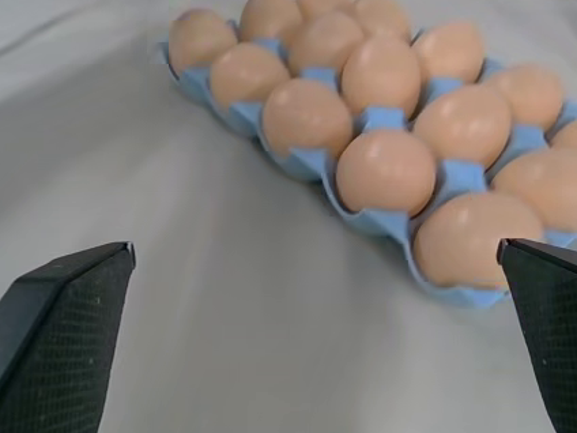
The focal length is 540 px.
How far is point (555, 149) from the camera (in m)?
0.24
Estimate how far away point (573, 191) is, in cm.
22.4
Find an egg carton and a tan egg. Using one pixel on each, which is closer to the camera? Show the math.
Egg carton: pixel (309, 165), depth ~ 24.0 cm
Tan egg: pixel (457, 240), depth ~ 21.3 cm
Depths: 21.3 < 24.0
Answer: tan egg
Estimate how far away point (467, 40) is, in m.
0.30
